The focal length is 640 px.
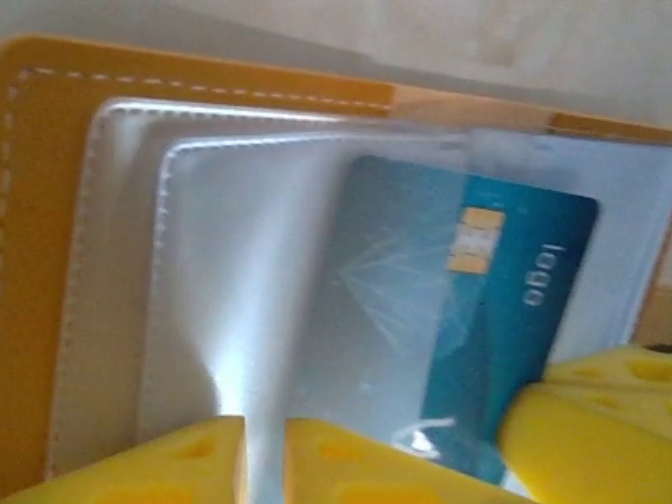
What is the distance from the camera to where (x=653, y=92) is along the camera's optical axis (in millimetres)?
154

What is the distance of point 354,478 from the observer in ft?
0.24

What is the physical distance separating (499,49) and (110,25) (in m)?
0.07

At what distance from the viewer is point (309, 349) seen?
0.325 feet

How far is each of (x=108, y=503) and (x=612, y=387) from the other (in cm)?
9.5

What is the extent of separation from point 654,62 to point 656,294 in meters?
0.07

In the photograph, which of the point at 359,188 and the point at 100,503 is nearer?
the point at 100,503

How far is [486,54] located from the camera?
113 mm

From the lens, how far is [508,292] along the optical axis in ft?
0.38

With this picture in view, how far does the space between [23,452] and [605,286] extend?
0.13m

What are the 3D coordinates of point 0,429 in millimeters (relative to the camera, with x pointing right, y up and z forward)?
(-40, -21, 73)

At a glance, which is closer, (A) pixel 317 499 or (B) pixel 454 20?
(A) pixel 317 499

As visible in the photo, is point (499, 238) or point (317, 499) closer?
point (317, 499)

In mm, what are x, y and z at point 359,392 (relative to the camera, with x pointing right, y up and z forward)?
(4, -23, 108)

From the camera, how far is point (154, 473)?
0.07 metres

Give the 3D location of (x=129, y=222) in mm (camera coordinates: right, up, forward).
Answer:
(-25, 4, 76)

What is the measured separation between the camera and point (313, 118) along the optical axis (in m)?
0.09

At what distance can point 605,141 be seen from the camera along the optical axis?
0.476 ft

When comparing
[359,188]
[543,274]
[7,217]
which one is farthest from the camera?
[543,274]

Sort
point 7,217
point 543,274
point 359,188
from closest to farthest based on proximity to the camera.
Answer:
point 7,217 → point 359,188 → point 543,274

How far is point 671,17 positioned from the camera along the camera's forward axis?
0.487 feet

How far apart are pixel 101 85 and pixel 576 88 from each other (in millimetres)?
100

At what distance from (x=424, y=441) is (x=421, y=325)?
0.079 ft
